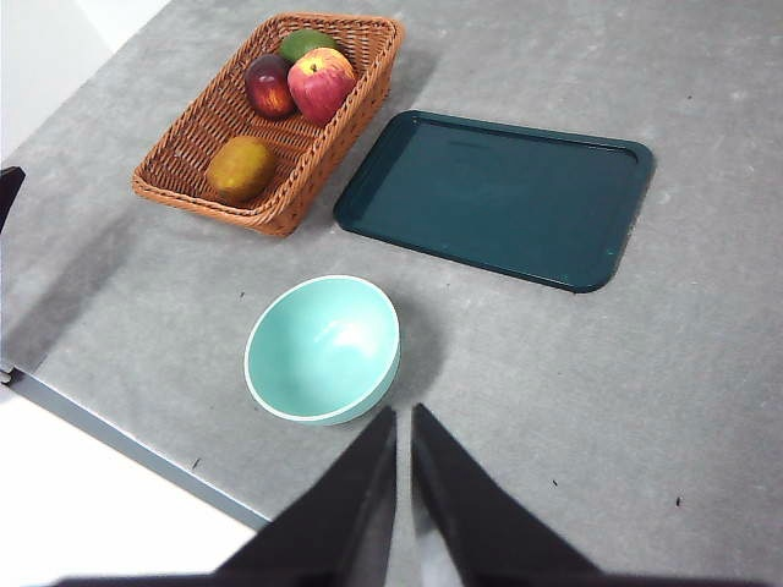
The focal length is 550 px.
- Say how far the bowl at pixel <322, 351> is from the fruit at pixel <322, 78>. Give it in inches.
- Estimated: 11.0in.
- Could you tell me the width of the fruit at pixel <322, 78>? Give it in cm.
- My estimate is 6.7cm.
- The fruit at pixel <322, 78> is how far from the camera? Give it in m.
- The fruit at pixel <322, 78> sits about 0.554m away.
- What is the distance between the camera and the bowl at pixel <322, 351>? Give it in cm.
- 46.4cm or so.
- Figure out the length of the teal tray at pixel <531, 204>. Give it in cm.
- It's about 26.7cm long.
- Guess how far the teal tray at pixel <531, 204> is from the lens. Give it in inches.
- Approximately 19.4in.
